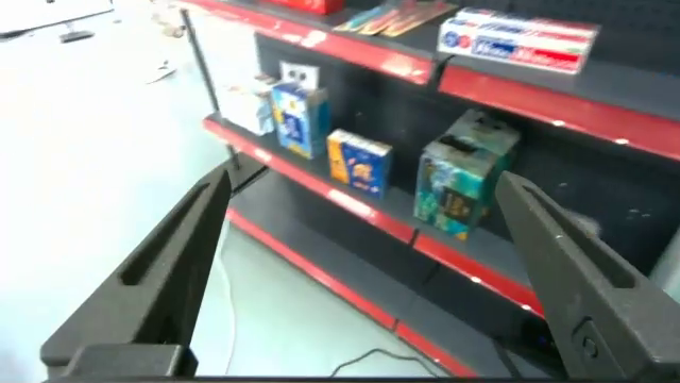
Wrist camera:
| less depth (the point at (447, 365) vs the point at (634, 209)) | point at (634, 209) |
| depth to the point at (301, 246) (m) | 1.31 |
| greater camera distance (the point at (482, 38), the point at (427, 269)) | point at (427, 269) |
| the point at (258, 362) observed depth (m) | 1.12 |
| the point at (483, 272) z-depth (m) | 0.75 |
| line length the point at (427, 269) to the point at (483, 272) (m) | 0.45 |
